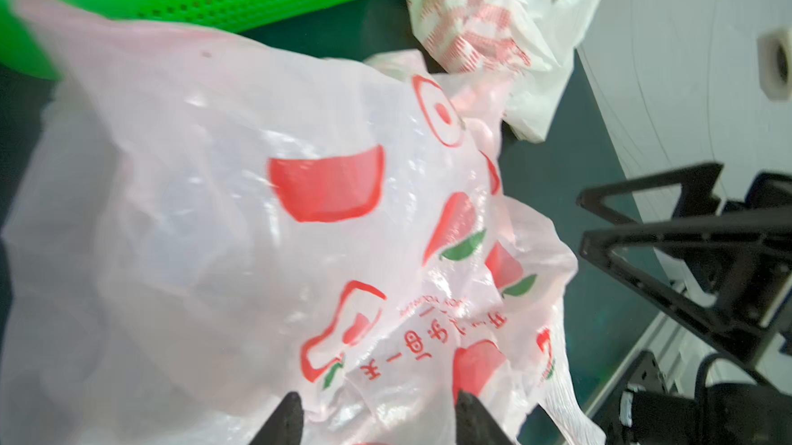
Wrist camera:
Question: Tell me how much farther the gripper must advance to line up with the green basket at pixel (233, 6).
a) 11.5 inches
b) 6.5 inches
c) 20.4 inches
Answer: b) 6.5 inches

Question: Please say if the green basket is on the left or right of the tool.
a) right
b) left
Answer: b) left

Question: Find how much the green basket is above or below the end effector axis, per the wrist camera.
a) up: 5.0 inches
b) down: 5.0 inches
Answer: a) up: 5.0 inches

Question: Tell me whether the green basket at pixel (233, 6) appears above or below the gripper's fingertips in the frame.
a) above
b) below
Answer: a) above

